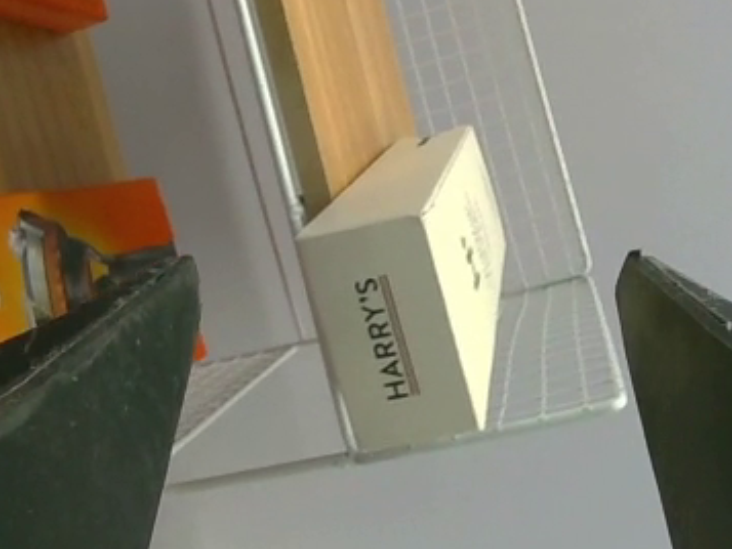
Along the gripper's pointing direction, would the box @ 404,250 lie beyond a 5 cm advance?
No
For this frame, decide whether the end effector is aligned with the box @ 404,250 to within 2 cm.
No
